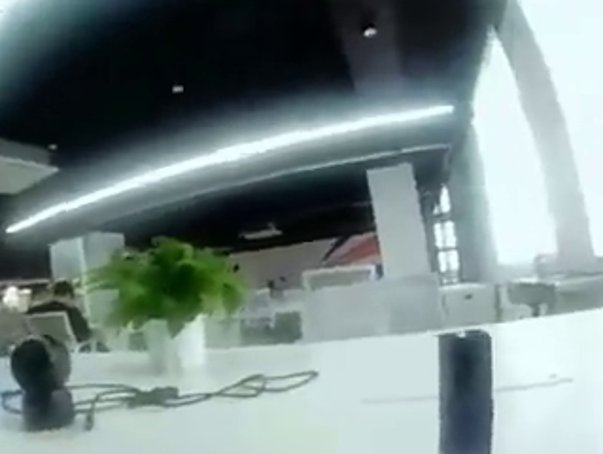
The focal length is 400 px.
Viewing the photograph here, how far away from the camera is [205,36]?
2.506 meters

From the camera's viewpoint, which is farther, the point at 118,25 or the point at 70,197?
the point at 70,197

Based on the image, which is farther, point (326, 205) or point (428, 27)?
point (326, 205)

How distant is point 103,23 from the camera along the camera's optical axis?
209.3 cm

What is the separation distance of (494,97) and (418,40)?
816 mm

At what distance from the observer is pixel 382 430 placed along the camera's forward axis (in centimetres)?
38.5

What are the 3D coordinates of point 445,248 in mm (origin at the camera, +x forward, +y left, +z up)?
(5051, -1896, -233)

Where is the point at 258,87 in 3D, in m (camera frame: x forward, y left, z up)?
(3.217, 0.327, 1.173)

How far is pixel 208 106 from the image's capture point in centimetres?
331.7

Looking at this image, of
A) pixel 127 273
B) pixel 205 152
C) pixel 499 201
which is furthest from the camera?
pixel 205 152

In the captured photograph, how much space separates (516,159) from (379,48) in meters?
1.361

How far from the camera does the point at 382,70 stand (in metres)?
3.240

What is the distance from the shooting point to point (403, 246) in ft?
15.620

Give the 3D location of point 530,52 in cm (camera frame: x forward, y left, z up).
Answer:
(210.7, -149.9, 116.6)

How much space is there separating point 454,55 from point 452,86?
0.504 meters

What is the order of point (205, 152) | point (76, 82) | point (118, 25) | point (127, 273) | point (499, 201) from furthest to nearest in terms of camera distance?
point (205, 152)
point (499, 201)
point (76, 82)
point (118, 25)
point (127, 273)

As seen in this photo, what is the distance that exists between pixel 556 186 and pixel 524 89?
71.9 centimetres

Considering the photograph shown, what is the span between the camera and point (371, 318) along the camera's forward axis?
1.363m

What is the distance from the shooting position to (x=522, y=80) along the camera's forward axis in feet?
7.761

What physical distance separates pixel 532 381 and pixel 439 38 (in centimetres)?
306.8

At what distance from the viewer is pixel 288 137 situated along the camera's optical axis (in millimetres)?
3866

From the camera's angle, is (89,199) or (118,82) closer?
(118,82)

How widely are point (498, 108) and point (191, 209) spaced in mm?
3710
